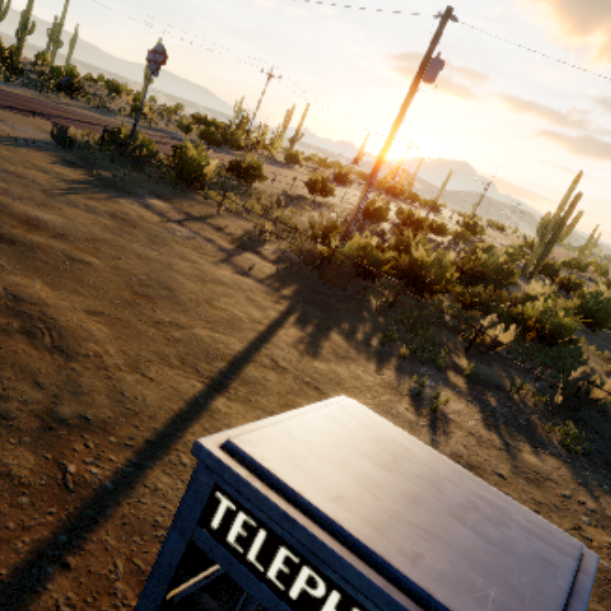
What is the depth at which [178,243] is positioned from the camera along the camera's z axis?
50.8 ft

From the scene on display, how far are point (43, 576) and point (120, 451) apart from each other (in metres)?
1.97

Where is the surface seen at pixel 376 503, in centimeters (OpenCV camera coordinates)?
(19, 57, 178)

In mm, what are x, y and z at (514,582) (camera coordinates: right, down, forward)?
(546, 746, 1714)

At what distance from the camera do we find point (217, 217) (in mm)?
21294

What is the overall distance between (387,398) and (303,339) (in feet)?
7.09

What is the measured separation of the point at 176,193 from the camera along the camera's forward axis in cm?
2251

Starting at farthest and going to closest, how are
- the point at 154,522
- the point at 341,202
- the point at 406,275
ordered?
the point at 341,202 → the point at 406,275 → the point at 154,522

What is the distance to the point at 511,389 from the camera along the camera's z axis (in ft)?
50.2

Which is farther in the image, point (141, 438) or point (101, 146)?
point (101, 146)

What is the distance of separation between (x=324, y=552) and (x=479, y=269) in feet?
99.9

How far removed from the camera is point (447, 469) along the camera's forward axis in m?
2.25

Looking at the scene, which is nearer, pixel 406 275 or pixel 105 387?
pixel 105 387

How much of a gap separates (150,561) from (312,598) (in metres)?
3.81

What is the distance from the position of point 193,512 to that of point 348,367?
34.1 feet

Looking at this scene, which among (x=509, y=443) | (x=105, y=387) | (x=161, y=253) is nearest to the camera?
(x=105, y=387)

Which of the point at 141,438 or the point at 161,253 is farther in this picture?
the point at 161,253

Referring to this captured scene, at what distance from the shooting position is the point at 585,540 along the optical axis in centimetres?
929

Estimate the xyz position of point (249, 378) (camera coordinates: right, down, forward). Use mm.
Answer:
(-914, 1153, 9374)

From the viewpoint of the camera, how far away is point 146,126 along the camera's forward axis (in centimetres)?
4631

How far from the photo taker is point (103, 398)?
6.85m

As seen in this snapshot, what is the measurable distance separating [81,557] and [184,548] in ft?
11.0

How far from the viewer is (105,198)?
16.4 metres
